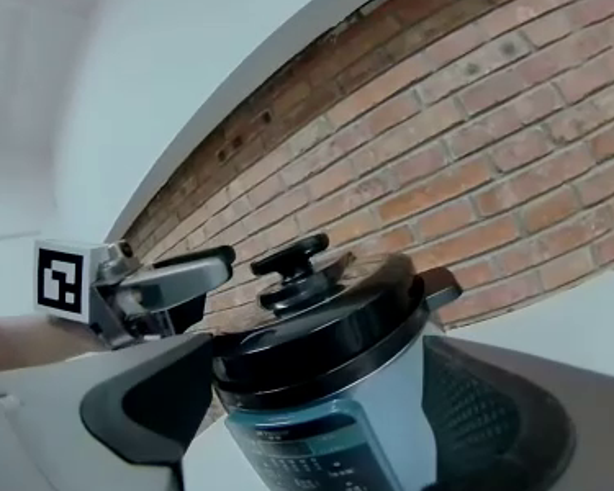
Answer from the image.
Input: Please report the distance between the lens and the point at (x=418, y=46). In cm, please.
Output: 37 centimetres
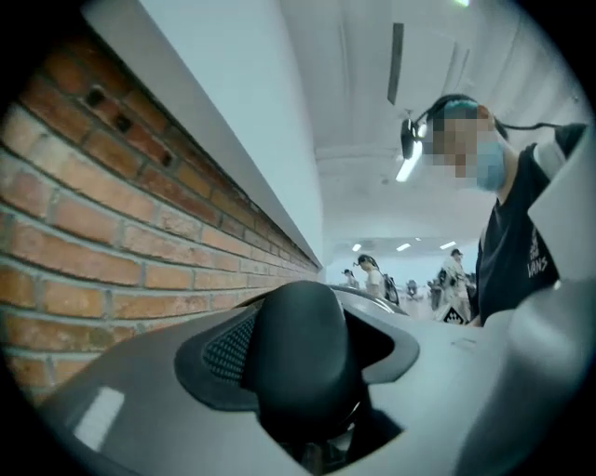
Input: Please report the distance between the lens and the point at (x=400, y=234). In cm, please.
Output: 259 centimetres
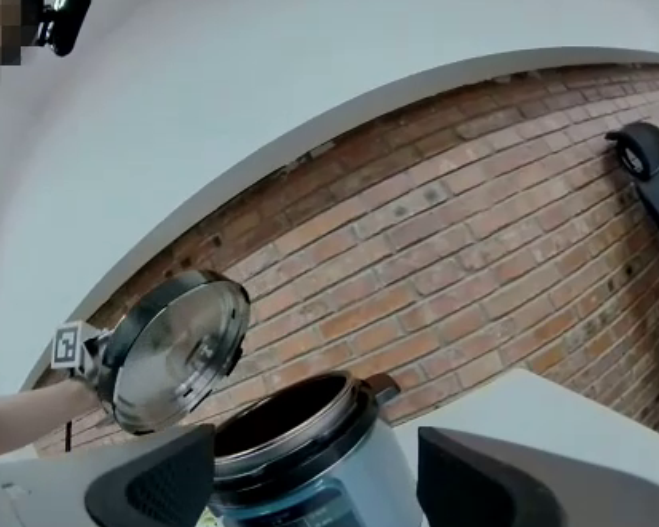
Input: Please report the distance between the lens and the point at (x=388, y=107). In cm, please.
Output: 56 centimetres
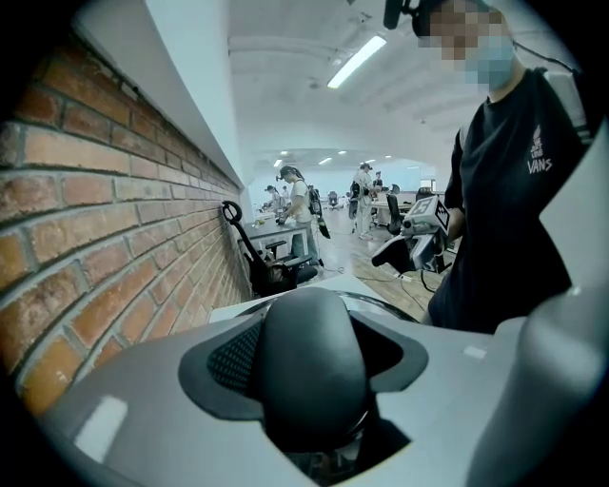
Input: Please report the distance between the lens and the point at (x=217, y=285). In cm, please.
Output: 62 centimetres
